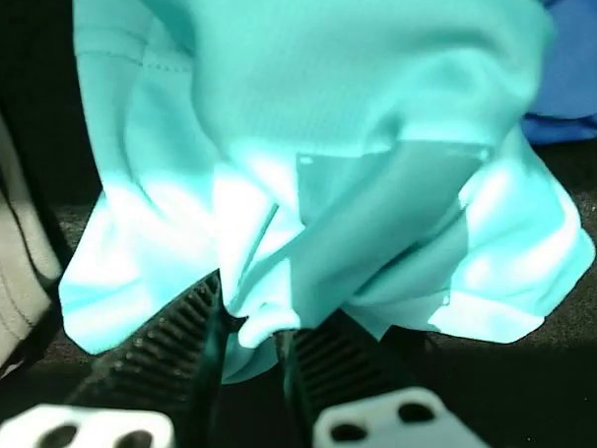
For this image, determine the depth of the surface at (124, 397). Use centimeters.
8.3
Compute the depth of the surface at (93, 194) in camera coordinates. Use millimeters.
166
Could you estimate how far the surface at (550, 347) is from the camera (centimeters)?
20.4
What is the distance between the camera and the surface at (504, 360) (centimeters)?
20.6
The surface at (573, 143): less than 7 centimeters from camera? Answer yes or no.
no
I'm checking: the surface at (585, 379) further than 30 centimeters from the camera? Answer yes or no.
no
